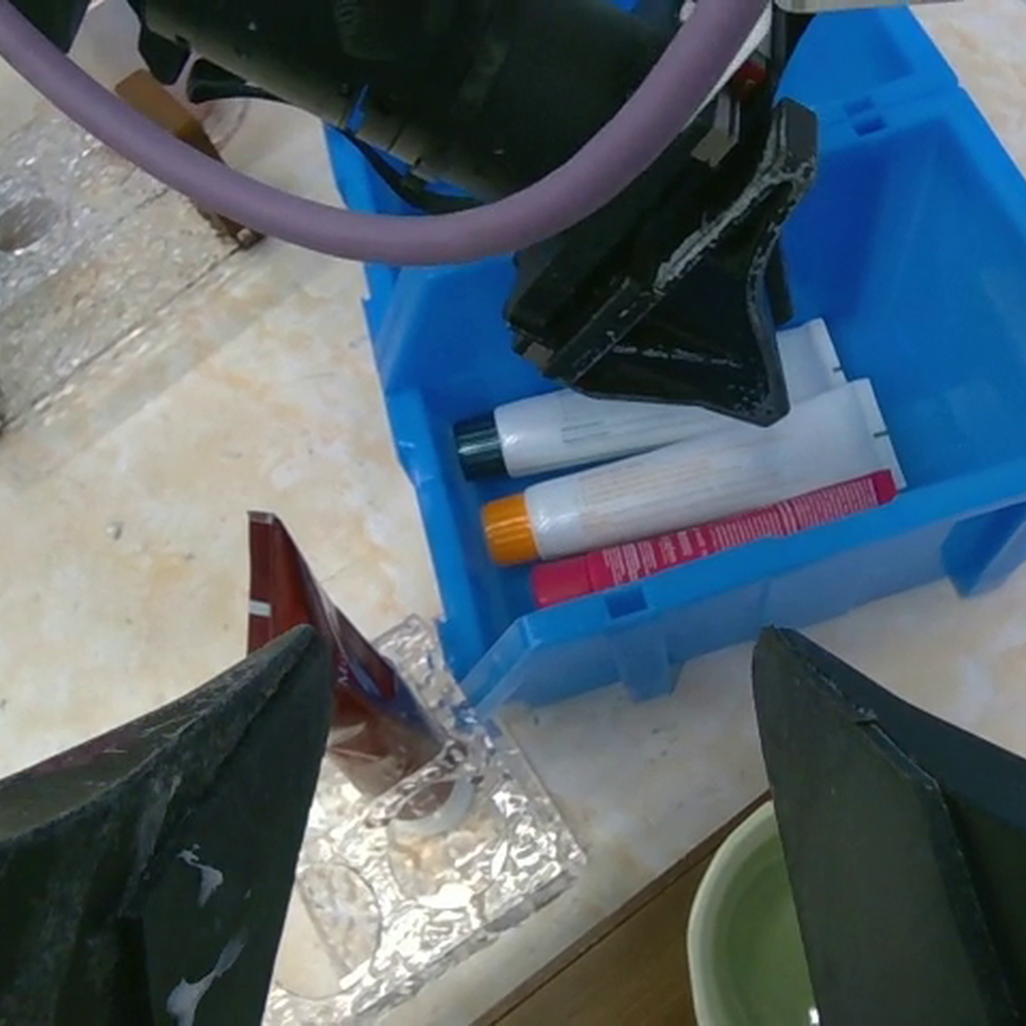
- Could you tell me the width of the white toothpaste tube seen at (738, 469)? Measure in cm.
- 3.2 cm.
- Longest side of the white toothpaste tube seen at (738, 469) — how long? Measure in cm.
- 16.9 cm.
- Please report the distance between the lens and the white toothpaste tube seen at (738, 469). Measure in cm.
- 37.2 cm.
